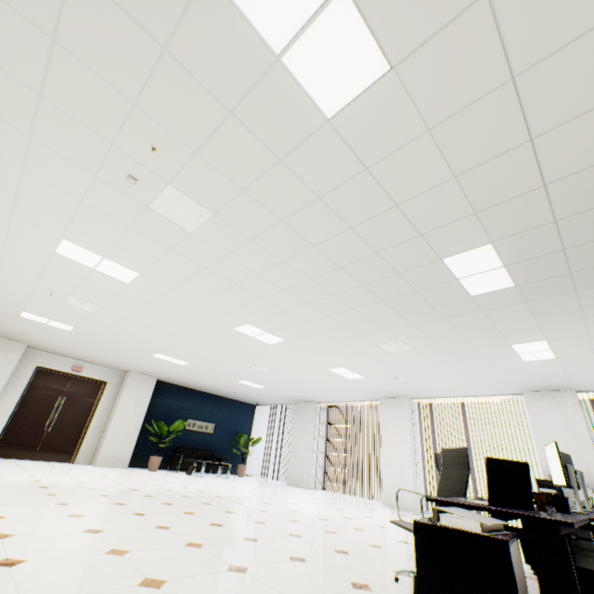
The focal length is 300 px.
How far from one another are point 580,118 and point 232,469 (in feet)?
48.3

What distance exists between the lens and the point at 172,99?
2.10m

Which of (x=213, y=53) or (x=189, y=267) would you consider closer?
(x=213, y=53)

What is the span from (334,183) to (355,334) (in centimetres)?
343

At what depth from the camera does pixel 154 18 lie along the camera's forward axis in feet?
5.61

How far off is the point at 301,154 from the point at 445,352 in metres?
4.92

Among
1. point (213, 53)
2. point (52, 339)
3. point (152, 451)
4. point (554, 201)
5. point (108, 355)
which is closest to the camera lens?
point (213, 53)

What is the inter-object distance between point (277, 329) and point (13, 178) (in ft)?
13.3

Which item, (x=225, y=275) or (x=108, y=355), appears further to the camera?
(x=108, y=355)

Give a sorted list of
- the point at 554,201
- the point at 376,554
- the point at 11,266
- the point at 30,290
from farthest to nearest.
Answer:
the point at 30,290 > the point at 11,266 > the point at 376,554 > the point at 554,201

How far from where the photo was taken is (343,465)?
217ft

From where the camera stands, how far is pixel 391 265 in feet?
11.5

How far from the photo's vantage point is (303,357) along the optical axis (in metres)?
7.06

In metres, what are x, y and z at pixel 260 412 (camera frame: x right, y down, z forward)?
(-1.82, 5.73, 14.72)

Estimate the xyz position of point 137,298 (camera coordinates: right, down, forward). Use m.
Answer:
(-2.75, 0.02, 5.13)

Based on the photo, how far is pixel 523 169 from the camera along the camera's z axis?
2.27m

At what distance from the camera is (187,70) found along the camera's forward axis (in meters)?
1.93

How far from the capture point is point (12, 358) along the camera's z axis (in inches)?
337

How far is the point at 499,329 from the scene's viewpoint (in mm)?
4656

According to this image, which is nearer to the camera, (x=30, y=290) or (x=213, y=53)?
(x=213, y=53)

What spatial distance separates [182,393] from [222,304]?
8.87m

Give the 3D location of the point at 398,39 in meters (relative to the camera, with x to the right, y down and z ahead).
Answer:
(0.57, -1.45, 1.67)

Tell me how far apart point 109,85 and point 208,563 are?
3.87m
